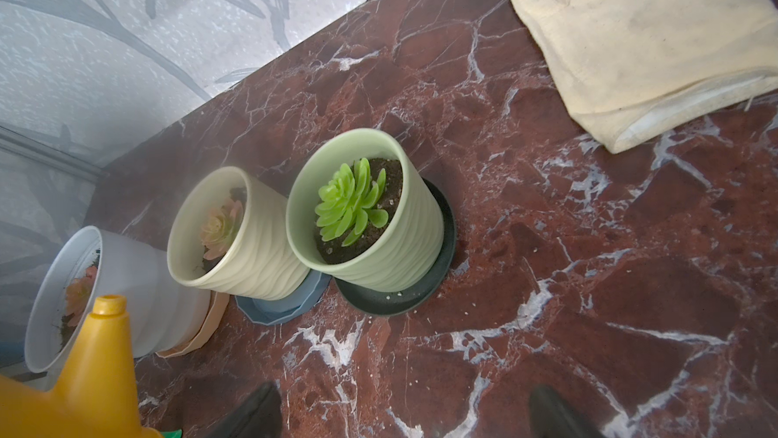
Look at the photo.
Q1. From the gripper's perspective, how far above or below its aim is the cream glove at <664, 42>?
A1. Offset is 10.6 cm up.

Q2. Along the direction of approach, how far does the cream glove at <664, 42> lie ahead of the tips?
A2. The cream glove at <664, 42> is 21.2 cm ahead.

Q3. What lateral offset separates the cream glove at <664, 42> from the gripper's fingertips?
A3. 20.8 cm to the right or so.

Q4. Which way is the blue saucer at <266, 313>, left or right of the gripper jaws?
A4. It's left for the blue saucer at <266, 313>.

Q5. How much more must the gripper move forward for its fingers to be level with the blue saucer at <266, 313>?
A5. I'd say 18.7 cm.

